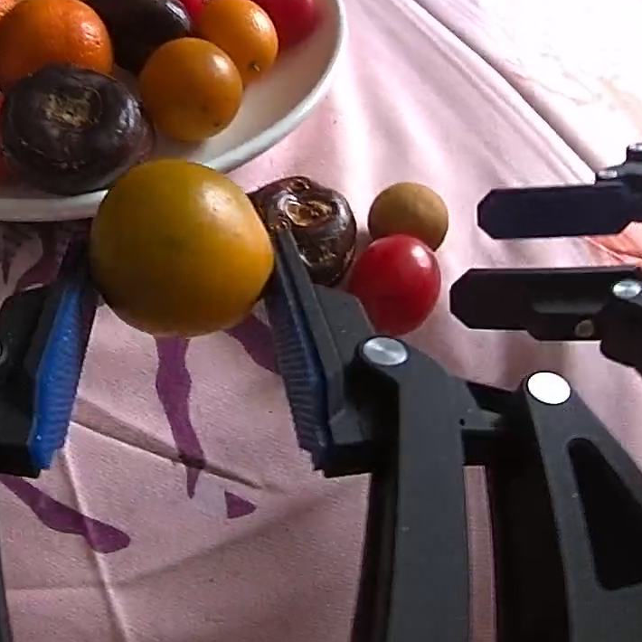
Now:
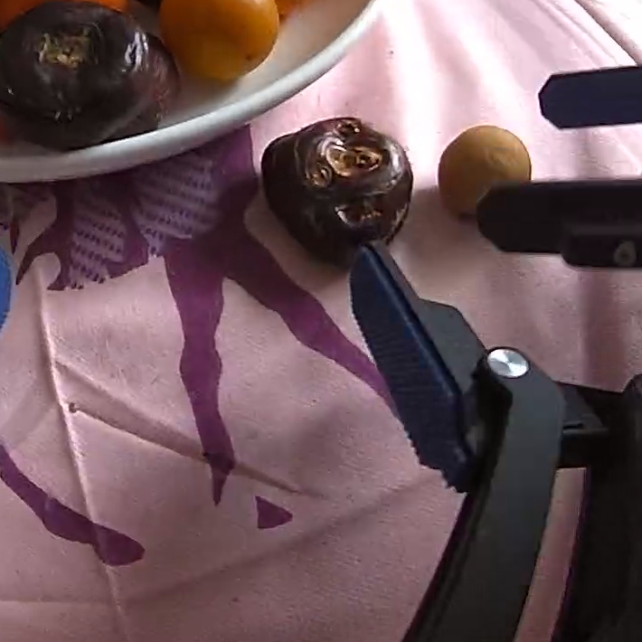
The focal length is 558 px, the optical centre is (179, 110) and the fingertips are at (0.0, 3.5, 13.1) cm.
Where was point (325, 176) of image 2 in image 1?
[285, 226]
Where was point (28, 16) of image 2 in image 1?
[35, 78]
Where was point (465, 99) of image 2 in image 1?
[397, 161]
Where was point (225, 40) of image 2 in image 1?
[196, 107]
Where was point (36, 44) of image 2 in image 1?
[44, 103]
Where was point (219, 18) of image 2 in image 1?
[193, 89]
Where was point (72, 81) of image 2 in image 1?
[76, 138]
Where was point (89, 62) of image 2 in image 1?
[90, 122]
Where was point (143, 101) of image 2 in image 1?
[132, 157]
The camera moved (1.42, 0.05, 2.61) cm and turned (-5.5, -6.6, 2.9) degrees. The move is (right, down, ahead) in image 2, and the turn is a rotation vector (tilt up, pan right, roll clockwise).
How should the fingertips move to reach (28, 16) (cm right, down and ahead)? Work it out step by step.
Same point in image 1: (35, 78)
Lens distortion: small
Without the rotation = (35, 78) rotated by (5.5, 6.6, -2.9) degrees = (98, 31)
Parallax in x = 98 - 28 = 70 px
Pixels from centre = 98 - 179 = -81 px
Depth = (focal length * move right - pixels from centre * move ahead) / parallax = (558 * 1.42 - (-81) * 2.61) / 70 = (792.36 - (-211.41)) / 70 = 1003.77 / 70 = 14.3 cm
Right of the camera ≈ -4.0 cm
Down from the camera ≈ -2.5 cm
Offset = (right, down, depth) - fingertips = (-4.0, -2.5, 14.3) - (0.0, 3.5, 13.1) = (-4.0, -6.0, 1.2) cm
Between the fingers? no
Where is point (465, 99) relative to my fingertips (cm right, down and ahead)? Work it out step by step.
Same point in image 1: (397, 161)
Lens distortion: too large to triangulate
Depth by eye ≈ 18.0 cm
Right of the camera ≈ 10.2 cm
Down from the camera ≈ -0.4 cm
Offset = (right, down, depth) - fingertips = (10.2, -0.4, 18.0) - (0.0, 3.5, 13.1) = (10.2, -3.9, 4.9) cm
Between the fingers? no
